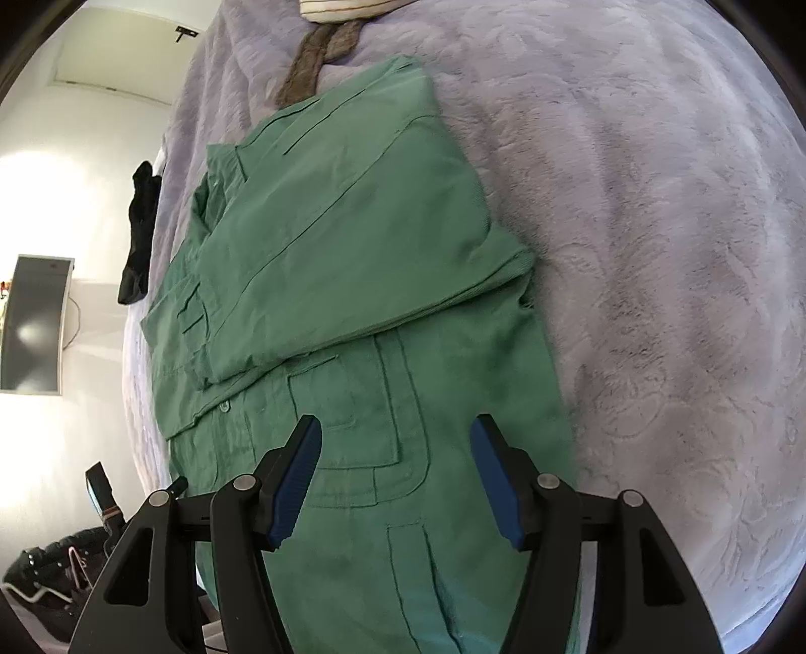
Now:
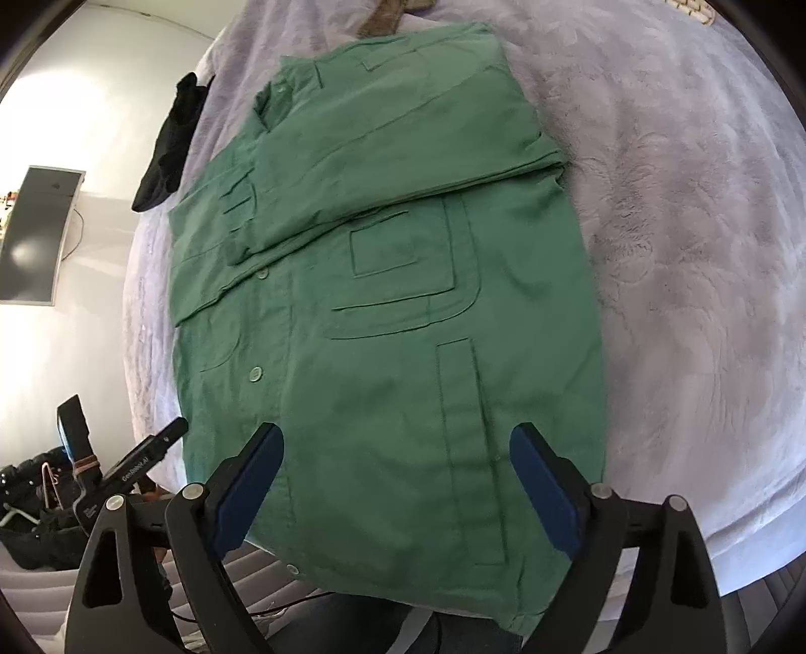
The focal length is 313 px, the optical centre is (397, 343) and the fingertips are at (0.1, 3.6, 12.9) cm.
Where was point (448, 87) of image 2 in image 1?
[366, 165]
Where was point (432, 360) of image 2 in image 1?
[384, 544]
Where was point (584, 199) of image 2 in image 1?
[565, 318]
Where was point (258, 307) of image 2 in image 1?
[227, 442]
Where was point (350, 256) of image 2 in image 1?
[293, 406]
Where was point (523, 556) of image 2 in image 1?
out of view
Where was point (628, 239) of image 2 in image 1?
[632, 372]
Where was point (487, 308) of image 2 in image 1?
[439, 491]
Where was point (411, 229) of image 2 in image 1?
[345, 382]
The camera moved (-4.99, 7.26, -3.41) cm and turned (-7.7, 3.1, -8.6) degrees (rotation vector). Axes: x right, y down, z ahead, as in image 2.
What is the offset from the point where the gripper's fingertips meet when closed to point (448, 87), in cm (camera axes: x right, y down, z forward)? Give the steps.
Same point in image 1: (366, 165)
Lens distortion: too large to triangulate
Depth by eye ≈ 18.3 cm
Right of the camera ≈ 4.0 cm
Down from the camera ≈ -20.3 cm
From the fingertips = (right, down, depth) − fingertips = (4.0, -20.3, 18.3) − (0.1, 3.6, 12.9) = (3.9, -23.9, 5.4) cm
Between the fingers? no
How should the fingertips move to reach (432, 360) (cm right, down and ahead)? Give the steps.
Same point in image 1: (384, 544)
Lens distortion: too large to triangulate
Depth by eye ≈ 18.7 cm
Right of the camera = (x − centre x) × depth ÷ focal length = (432 − 397) × 18.7 ÷ 313 = 2.1 cm
Down from the camera = (y − centre y) × depth ÷ focal length = (360 − 343) × 18.7 ÷ 313 = 1.0 cm
From the fingertips = (right, down, depth) − fingertips = (2.1, 1.0, 18.7) − (0.1, 3.6, 12.9) = (2.0, -2.6, 5.8) cm
Between the fingers? no
